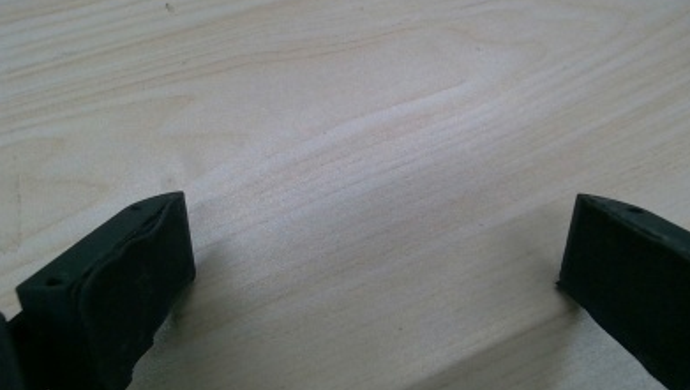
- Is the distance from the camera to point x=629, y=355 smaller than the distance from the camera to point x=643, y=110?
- Yep.
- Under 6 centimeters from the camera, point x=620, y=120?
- Nope.
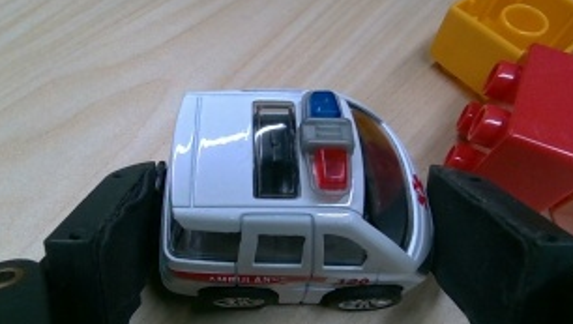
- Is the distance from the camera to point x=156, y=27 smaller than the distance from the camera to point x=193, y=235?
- Nope.
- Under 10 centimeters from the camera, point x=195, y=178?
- Yep.
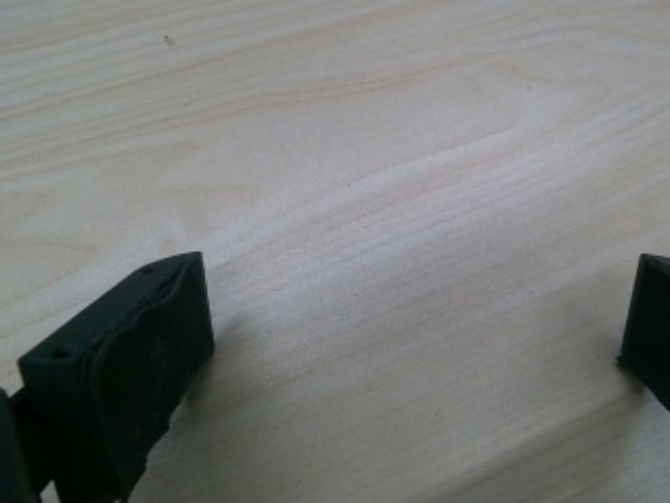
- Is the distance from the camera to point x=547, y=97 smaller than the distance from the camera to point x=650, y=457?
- Nope.
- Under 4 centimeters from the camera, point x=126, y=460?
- Nope.
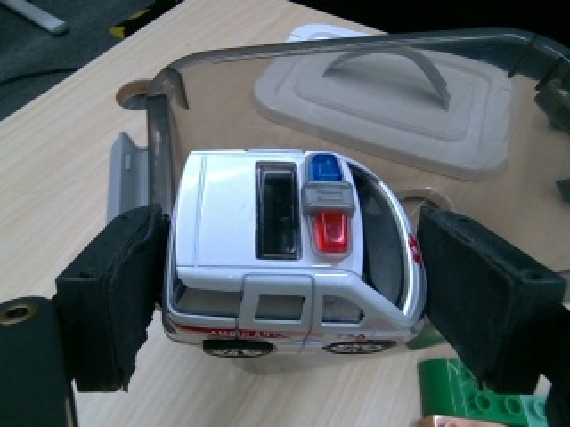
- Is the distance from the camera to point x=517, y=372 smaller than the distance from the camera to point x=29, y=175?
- Yep.
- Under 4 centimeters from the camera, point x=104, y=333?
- Nope.
